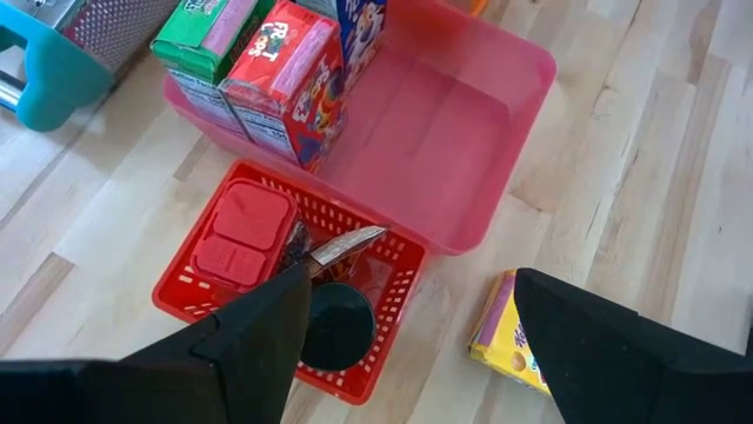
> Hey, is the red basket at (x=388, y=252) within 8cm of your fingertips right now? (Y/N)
N
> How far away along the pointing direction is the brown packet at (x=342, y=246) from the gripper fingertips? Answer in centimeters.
9.6
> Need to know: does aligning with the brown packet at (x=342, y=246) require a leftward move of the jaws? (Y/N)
Y
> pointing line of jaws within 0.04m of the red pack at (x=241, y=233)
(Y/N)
N
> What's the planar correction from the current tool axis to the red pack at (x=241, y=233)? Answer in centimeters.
9.2 left, 3.2 down
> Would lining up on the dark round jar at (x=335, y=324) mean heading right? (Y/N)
N
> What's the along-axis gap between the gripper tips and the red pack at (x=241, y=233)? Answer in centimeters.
11.2
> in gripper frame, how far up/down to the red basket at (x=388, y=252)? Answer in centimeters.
7.2 down
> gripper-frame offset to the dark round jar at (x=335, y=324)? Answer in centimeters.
3.2 left, 6.0 down, 6.2 forward
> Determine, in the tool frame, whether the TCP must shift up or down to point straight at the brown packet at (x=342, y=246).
down
